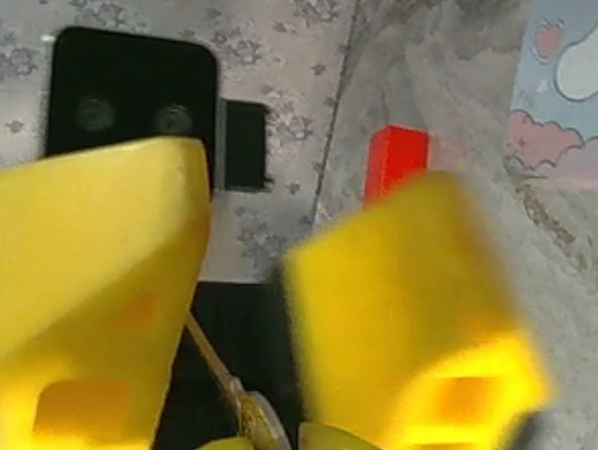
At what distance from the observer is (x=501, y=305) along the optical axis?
10.4cm

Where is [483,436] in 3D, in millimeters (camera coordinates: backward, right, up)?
(-117, 26, -30)

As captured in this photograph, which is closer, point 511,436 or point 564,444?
point 511,436

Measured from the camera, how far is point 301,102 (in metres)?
0.749

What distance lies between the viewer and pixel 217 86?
0.193 meters

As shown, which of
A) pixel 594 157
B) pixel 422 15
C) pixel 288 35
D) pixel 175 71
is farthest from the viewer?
pixel 288 35

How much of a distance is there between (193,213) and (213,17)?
66.6cm

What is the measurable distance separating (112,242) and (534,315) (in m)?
0.322

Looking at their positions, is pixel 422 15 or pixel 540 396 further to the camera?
pixel 422 15

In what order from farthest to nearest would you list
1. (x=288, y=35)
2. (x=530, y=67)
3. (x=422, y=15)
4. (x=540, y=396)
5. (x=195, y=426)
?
(x=288, y=35) > (x=422, y=15) > (x=530, y=67) > (x=195, y=426) > (x=540, y=396)

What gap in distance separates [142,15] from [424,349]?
0.651m

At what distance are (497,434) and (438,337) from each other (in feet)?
0.076

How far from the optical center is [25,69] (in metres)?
0.680

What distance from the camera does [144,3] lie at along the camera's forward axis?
2.305 ft

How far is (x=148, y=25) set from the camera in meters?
0.705

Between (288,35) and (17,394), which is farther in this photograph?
(288,35)

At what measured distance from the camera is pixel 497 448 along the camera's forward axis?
0.391ft

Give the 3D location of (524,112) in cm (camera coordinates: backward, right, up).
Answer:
(-28.0, 7.9, 4.0)

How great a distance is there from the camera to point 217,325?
16.8 centimetres

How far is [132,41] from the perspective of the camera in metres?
0.185

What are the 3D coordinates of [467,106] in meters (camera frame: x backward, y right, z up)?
(-0.481, 0.101, 0.072)

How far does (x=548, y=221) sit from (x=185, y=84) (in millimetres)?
244
